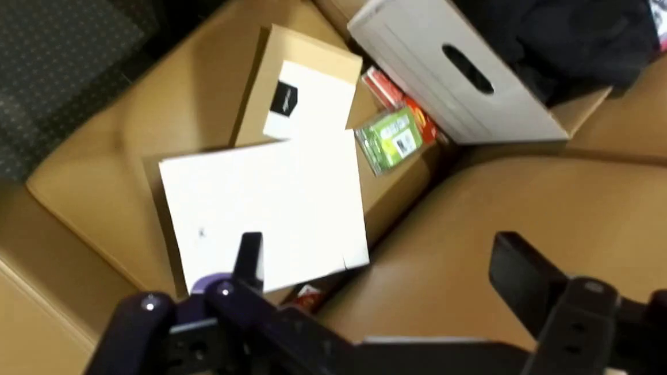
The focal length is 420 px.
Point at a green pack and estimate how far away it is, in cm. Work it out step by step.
Location: (391, 138)
Edges: (378, 114), (402, 160)
Span in the image = sqrt((402 - 378)^2 + (160 - 114)^2) = 52 px
Physical span: about 9.2 cm
Distance = focal length * physical span / span in the image = 420 * 9.2 / 52 = 74.3 cm
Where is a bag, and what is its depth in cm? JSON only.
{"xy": [269, 212], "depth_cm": 68.3}
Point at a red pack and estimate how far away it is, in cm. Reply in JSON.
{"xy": [383, 86], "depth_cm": 76.1}
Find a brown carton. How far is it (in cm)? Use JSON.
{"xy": [299, 52], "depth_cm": 68.8}
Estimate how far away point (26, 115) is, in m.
1.056
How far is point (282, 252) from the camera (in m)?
0.694
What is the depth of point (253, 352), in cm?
9.6
